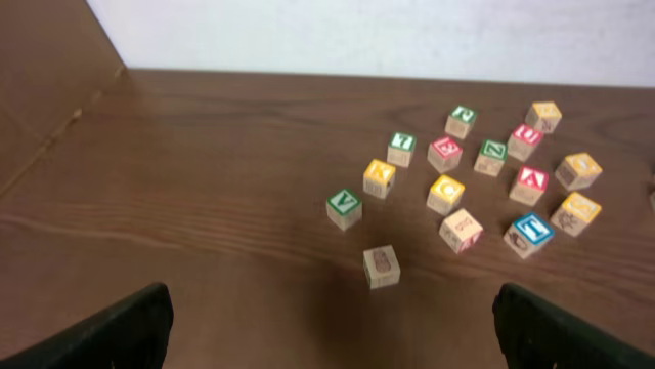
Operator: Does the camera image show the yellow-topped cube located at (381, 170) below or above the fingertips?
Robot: above
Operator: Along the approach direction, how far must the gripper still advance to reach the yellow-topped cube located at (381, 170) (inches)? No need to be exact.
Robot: 12 in
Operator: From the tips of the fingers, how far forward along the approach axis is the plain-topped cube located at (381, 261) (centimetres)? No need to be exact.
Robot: 19 cm
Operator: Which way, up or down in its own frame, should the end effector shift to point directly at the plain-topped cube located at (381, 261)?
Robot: down
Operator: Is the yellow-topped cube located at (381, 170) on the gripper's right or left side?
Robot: right
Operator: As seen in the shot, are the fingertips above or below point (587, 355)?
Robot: above
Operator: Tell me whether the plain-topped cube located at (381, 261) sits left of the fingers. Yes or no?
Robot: no
